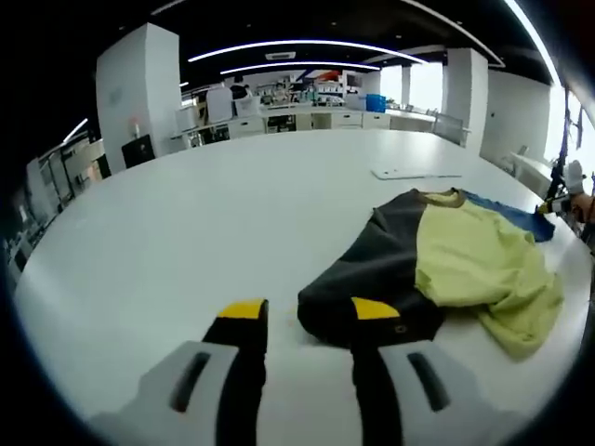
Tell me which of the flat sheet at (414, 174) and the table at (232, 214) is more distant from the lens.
the flat sheet

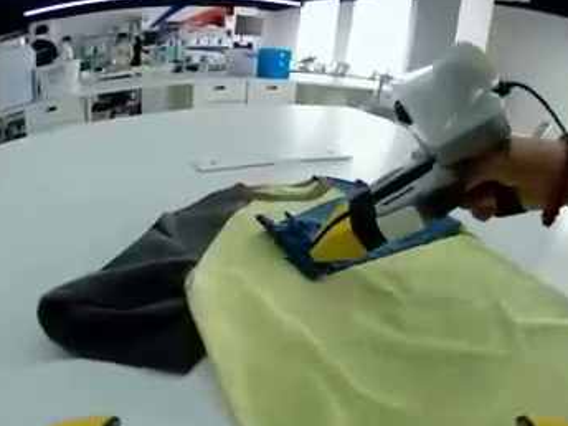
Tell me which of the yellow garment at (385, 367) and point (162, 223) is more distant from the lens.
point (162, 223)

